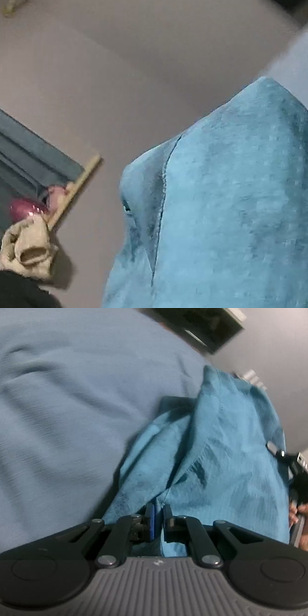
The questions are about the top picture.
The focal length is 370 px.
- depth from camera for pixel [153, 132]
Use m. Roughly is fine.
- Around 2.13 m.
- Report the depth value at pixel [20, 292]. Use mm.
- Around 1548 mm.
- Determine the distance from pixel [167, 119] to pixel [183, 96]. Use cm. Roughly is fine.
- Around 20 cm.
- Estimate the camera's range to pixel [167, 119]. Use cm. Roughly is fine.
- Around 219 cm.
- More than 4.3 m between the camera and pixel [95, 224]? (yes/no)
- No.
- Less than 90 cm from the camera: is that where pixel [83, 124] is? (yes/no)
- No.
